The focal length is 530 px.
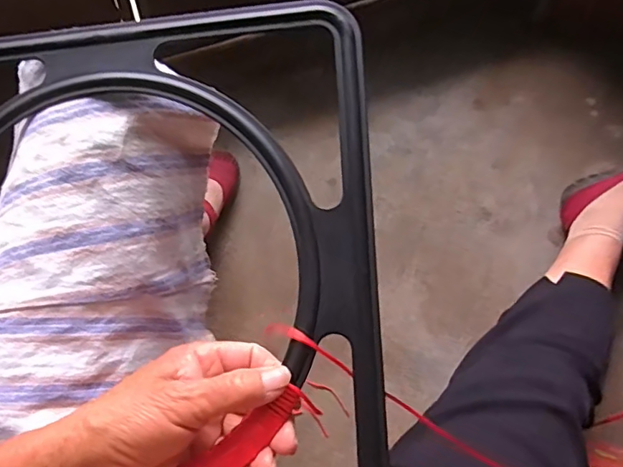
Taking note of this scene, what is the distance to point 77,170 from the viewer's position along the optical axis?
12.57 inches

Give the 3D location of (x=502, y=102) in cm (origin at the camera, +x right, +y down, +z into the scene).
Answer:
(31.6, -21.7, 97.4)

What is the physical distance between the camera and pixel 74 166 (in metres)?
0.320

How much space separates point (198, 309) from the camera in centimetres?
40.6

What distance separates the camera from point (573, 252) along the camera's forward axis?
0.773 meters

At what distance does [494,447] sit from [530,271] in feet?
1.424

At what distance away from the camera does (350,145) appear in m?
0.321

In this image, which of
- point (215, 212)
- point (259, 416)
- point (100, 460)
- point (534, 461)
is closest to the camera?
point (100, 460)

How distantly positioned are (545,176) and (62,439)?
0.870 meters

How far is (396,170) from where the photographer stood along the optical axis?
3.098ft

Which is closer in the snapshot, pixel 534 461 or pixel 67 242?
pixel 67 242

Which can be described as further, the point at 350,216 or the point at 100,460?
the point at 350,216

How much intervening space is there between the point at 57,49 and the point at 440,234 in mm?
681

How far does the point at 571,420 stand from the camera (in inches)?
19.68

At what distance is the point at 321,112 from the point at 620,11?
527 millimetres

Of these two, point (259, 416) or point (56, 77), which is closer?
point (259, 416)

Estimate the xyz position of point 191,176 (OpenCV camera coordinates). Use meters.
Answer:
(-0.090, -0.042, 0.392)

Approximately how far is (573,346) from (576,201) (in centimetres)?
30.9

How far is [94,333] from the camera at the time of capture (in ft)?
1.032

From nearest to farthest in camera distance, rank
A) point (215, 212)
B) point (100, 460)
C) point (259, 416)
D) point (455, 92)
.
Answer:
point (100, 460)
point (259, 416)
point (215, 212)
point (455, 92)

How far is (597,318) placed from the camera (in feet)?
2.275

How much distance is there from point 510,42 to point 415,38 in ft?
0.551

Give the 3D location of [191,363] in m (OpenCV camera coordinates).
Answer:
(-0.070, 0.075, 0.296)
